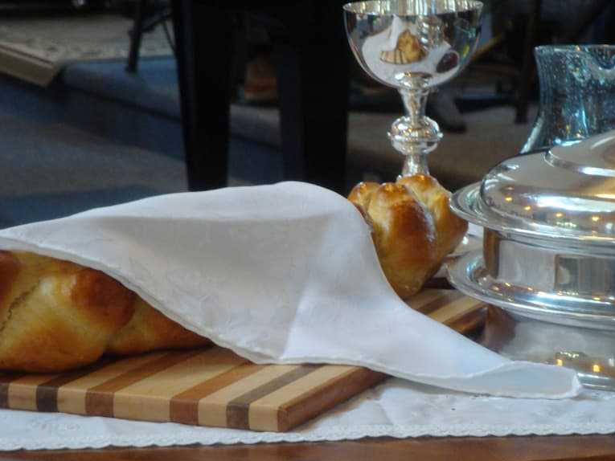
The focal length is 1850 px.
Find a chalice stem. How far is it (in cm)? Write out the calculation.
Pixel: (415, 132)
Endpoints: (414, 87), (416, 174)
Apparent size = √((416 - 414)² + (174 - 87)²) = 87 px
True size ≈ 8.5 cm
Distance from the camera = focal length × true size / apparent size = 1850 × 8.5 / 87 = 180.7 cm
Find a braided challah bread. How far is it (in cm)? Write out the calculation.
Pixel: (410, 228)
Endpoints: (395, 183), (426, 281)
Apparent size = √((426 - 395)² + (281 - 183)²) = 103 px
True size ≈ 8.6 cm
Distance from the camera = focal length × true size / apparent size = 1850 × 8.6 / 103 = 154.5 cm
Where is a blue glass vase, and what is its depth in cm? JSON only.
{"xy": [586, 91], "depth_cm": 174.4}
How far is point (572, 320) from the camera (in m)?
1.338
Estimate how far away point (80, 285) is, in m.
1.358
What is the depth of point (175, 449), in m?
1.248
